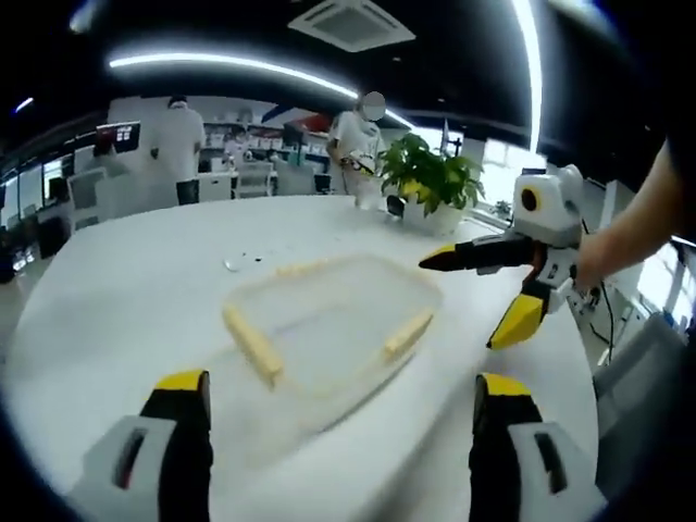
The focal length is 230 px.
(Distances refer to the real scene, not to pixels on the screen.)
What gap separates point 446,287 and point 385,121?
6.55 metres

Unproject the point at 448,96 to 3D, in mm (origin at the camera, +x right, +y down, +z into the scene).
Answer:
(2144, -3590, 3400)

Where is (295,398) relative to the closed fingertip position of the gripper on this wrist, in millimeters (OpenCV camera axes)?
(-37, 52, 34)

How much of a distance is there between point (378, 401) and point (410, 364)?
5.8 centimetres

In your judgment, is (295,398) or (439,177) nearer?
(295,398)

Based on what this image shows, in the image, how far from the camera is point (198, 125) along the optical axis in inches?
64.08

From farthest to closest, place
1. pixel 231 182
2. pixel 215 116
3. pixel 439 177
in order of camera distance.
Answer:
pixel 215 116 → pixel 231 182 → pixel 439 177

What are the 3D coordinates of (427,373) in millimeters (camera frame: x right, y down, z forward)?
(81, 103, 200)

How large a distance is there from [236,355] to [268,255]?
0.774 feet

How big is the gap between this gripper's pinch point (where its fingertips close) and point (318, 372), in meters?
0.08

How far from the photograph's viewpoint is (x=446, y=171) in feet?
1.98

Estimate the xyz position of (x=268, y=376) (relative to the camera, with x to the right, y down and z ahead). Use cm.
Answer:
(-3.9, 5.4, 10.3)

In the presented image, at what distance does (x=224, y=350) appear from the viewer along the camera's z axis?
7.32 inches

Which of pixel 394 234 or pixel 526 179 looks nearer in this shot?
pixel 526 179

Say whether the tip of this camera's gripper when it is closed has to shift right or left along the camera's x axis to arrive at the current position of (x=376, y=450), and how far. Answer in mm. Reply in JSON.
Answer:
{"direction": "right", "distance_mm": 25}

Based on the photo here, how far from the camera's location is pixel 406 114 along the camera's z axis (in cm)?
492.9

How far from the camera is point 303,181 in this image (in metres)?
2.65

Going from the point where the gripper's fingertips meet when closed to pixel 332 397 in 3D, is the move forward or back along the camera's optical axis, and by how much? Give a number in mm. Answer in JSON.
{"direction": "forward", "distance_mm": 41}

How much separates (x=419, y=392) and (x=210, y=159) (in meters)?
5.95

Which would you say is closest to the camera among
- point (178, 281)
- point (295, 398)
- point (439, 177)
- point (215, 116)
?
point (295, 398)

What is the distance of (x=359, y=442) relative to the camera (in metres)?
0.13

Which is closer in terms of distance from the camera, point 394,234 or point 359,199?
point 394,234

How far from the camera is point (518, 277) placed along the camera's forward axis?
0.51 m

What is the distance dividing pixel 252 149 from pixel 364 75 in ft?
10.17

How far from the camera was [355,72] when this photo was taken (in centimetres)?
331.5

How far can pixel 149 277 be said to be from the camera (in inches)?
10.09

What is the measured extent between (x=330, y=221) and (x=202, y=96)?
19.060ft
